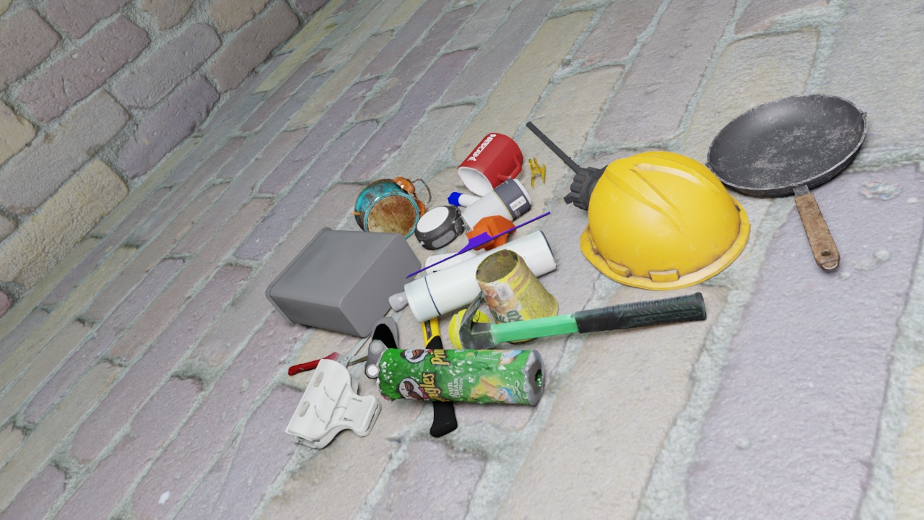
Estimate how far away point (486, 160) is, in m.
1.207
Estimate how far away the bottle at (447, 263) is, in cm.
112.0
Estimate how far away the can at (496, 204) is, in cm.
115.7
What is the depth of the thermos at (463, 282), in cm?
101.5
